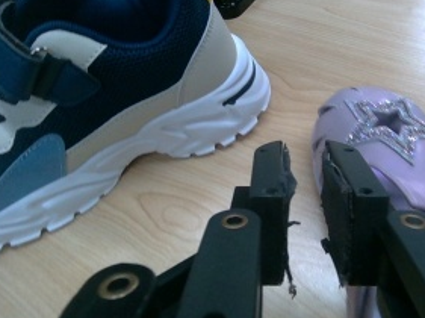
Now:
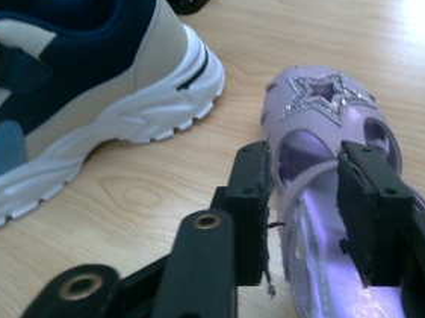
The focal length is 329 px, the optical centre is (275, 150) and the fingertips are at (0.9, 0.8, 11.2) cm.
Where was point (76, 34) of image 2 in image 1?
[127, 46]
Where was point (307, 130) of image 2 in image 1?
[375, 167]
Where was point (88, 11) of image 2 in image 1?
[137, 19]
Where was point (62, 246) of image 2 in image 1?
[98, 265]
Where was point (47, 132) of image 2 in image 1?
[88, 145]
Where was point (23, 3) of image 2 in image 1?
[71, 10]
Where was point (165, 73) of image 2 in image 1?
[212, 87]
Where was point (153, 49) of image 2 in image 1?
[203, 62]
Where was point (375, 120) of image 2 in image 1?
out of view
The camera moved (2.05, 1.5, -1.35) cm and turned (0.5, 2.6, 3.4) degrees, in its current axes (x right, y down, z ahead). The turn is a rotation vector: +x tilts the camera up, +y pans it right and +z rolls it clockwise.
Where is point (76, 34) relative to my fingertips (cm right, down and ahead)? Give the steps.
Same point in image 1: (127, 46)
Lens distortion: small
With the camera's turn undone = (127, 46) rotated by (-0.5, -2.6, -3.4) degrees = (103, 56)
Shift in x = 103 - 76 = 27 px
Pixels from centre = 103 - 275 = -172 px
Depth = (focal length * move right - pixels from centre * move ahead) / shift = (329 * 2.05 - (-172) * (-1.35)) / 27 = (674.45 - 232.2) / 27 = 442.25 / 27 = 16.4 cm
Right of the camera = (x - centre x) * depth / focal length = (76 - 275) * 16.4 / 329 = -9.9 cm
Down from the camera = (y - centre y) * depth / focal length = (34 - 150) * 16.4 / 329 = -5.8 cm
From the fingertips = (right, down, depth) - fingertips = (-9.9, -5.8, 16.4) - (0.9, 0.8, 11.2) = (-10.8, -6.6, 5.2) cm
Is that point where the fingertips would close? no
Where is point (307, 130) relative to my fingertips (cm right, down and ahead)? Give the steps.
Same point in image 1: (375, 167)
Lens distortion: small
With the camera's turn undone = (375, 167) rotated by (-0.5, -2.6, -3.4) degrees = (360, 164)
Shift in x = 360 - 307 = 53 px
Pixels from centre = 360 - 275 = 85 px
Depth = (focal length * move right - pixels from centre * move ahead) / shift = (329 * 2.05 - 85 * (-1.35)) / 53 = (674.45 - (-114.75)) / 53 = 789.2 / 53 = 14.9 cm
Right of the camera = (x - centre x) * depth / focal length = (307 - 275) * 14.9 / 329 = 1.4 cm
Down from the camera = (y - centre y) * depth / focal length = (130 - 150) * 14.9 / 329 = -0.9 cm
From the fingertips = (right, down, depth) - fingertips = (1.4, -0.9, 14.9) - (0.9, 0.8, 11.2) = (0.5, -1.7, 3.7) cm
Is that point where the fingertips would close? no
